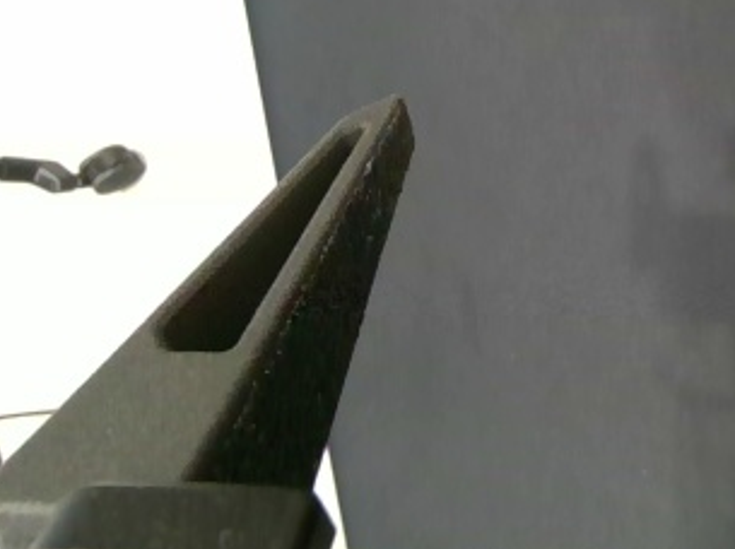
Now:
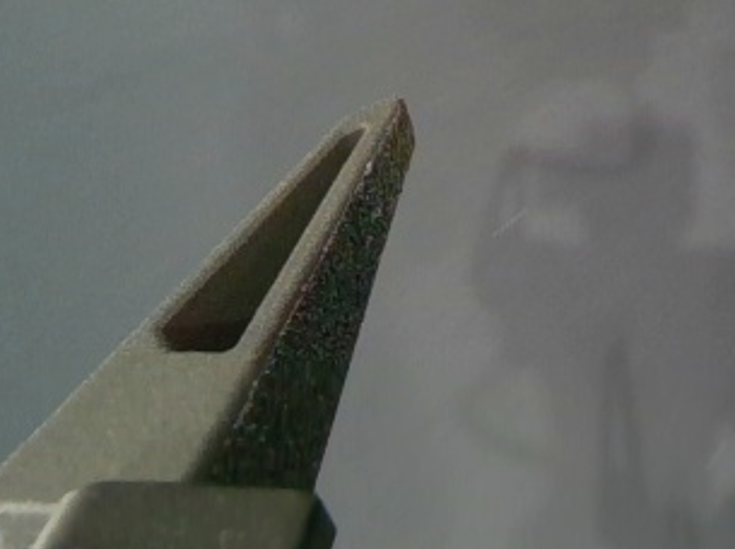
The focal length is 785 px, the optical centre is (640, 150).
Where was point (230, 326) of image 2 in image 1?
on the gripper
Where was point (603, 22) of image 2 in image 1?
out of view
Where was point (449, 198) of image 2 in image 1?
out of view
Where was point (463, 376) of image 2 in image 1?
out of view
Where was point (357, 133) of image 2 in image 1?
on the gripper
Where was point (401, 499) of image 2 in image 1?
out of view
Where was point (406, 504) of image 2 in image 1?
out of view
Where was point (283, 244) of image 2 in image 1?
on the gripper
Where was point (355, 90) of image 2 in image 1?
out of view
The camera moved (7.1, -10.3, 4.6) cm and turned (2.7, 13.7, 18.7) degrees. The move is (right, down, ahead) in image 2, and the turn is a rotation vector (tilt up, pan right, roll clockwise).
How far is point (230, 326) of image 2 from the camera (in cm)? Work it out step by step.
Same point in image 1: it moves with the camera, so can't triangulate
Estimated depth ≈ 8.3 cm
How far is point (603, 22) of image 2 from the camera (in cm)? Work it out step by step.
Same point in image 1: out of view, so can't triangulate
Estimated depth ≈ 28.9 cm
